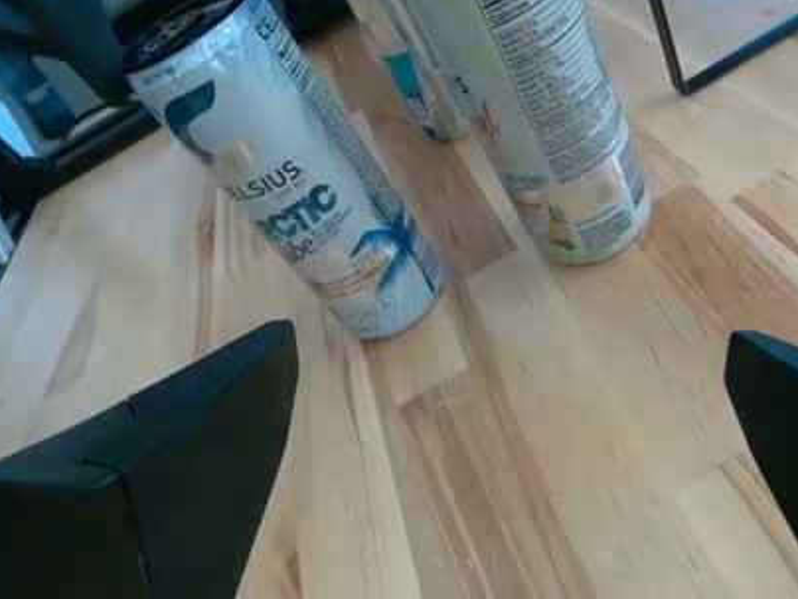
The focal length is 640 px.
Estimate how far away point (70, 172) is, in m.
0.68
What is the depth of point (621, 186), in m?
0.26
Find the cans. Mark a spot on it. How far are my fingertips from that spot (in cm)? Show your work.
Where the fingertips would meet: at (527, 353), depth ≈ 10.9 cm
Cans: at (307, 167), depth ≈ 24.2 cm
Ahead = object depth − fingertip depth = 24.2 − 10.9 = 13.3 cm
Right of the fingertips ≈ -7.0 cm
Down from the fingertips ≈ -4.7 cm
Total distance = √(ahead² + right² + down²) = √(13.3² + (-7.0)² + (-4.7)²) = 15.7 cm
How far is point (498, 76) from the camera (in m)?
0.22
